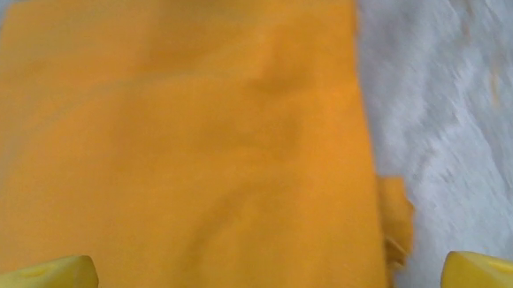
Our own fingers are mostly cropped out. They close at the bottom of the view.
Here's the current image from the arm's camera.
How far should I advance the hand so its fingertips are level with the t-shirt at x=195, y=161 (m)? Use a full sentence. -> In the gripper's forward direction, the gap from the tips to the t-shirt at x=195, y=161 measures 0.116 m.
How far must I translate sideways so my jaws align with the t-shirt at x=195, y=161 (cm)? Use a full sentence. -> The lateral move that lines the hand up with the t-shirt at x=195, y=161 is 4.3 cm to the left.
